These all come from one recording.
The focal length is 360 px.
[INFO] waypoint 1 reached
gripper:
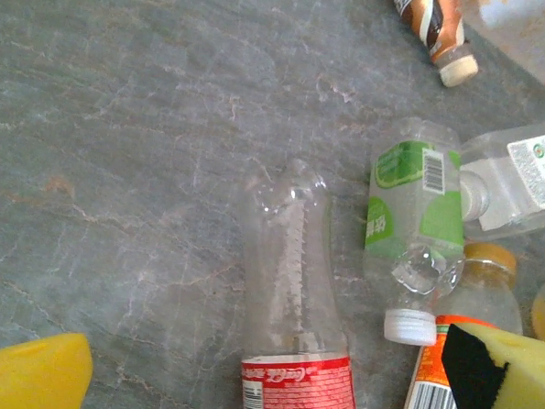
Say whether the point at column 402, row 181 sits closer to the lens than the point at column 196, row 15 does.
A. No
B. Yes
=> B.
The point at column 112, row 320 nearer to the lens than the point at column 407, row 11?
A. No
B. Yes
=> B.
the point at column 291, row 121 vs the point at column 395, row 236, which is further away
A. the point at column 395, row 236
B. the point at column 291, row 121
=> B.
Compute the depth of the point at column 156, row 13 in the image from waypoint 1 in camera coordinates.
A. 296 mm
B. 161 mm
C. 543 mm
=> A.
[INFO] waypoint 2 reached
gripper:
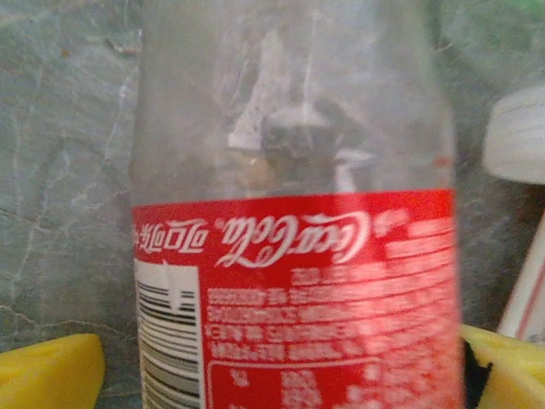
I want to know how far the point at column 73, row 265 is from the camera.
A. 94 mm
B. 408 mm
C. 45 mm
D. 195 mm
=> A.
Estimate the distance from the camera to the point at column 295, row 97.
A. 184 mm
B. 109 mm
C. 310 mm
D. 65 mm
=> B.
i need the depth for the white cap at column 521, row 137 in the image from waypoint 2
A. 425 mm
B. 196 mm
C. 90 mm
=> C.
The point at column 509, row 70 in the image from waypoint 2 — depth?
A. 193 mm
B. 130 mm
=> B.
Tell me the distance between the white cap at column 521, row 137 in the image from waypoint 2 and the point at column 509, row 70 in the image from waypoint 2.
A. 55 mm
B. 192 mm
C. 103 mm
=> A.
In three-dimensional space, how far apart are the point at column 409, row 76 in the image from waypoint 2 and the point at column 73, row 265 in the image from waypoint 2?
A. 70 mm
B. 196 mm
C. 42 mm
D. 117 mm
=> D.
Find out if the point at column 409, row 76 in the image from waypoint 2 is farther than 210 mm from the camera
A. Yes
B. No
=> B.
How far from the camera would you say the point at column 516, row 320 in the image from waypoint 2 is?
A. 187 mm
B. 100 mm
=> B.
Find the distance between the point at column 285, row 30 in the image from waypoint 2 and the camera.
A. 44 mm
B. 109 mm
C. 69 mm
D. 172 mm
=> B.
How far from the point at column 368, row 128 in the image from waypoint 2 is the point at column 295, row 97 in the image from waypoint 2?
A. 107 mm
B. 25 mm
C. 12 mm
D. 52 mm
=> B.
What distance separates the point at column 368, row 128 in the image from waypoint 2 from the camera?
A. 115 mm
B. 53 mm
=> A.
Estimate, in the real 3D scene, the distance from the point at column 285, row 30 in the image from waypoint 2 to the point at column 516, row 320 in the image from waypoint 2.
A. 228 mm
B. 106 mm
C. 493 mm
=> B.
